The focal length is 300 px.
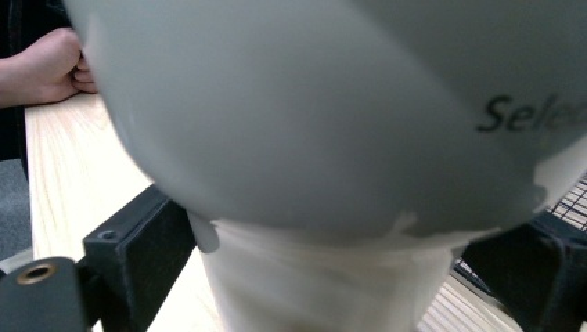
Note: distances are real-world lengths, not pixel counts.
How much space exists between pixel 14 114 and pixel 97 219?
273mm

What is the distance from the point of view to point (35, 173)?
0.881ft

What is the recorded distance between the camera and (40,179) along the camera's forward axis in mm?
263

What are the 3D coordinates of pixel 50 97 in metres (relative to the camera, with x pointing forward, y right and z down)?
(0.367, -0.298, -0.084)

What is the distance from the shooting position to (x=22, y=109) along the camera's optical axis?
372 mm

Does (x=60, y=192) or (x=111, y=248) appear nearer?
(x=111, y=248)

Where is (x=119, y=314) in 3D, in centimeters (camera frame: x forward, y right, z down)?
(6.2, -3.6, 3.1)

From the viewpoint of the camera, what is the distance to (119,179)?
0.876ft

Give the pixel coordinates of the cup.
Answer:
(312, 166)

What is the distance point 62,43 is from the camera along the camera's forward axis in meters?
0.347

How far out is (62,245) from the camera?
0.207 m

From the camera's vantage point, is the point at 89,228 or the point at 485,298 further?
the point at 89,228

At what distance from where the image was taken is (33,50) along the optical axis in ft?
1.115

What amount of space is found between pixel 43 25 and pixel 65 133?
15.3cm

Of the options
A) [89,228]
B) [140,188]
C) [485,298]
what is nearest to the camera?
[485,298]

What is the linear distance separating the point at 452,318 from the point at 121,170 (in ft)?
0.933

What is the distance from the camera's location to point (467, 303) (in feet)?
0.598

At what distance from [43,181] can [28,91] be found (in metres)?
0.163
